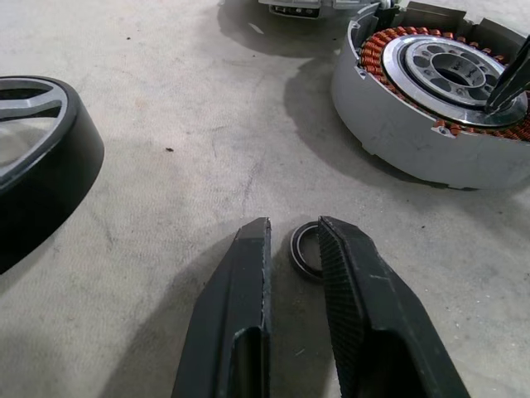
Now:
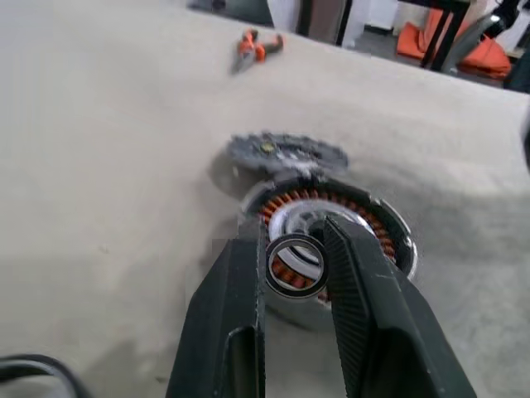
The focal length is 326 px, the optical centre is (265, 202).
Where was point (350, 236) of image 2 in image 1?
on the gripper
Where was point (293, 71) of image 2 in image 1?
out of view
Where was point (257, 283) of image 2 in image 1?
on the gripper
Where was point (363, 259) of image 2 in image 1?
on the gripper
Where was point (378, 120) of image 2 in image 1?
out of view
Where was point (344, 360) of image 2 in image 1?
on the gripper
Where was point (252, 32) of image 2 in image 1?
out of view
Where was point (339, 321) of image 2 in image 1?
on the gripper
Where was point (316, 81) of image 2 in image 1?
out of view
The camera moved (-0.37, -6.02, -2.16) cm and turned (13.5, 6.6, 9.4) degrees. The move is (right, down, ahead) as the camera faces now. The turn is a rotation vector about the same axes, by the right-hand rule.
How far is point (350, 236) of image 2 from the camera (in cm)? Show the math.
Same point in image 1: it moves with the camera, so can't triangulate
Estimated depth ~ 8.1 cm
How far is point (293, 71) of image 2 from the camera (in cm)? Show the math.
Same point in image 1: out of view, so can't triangulate
Estimated depth ~ 42.3 cm
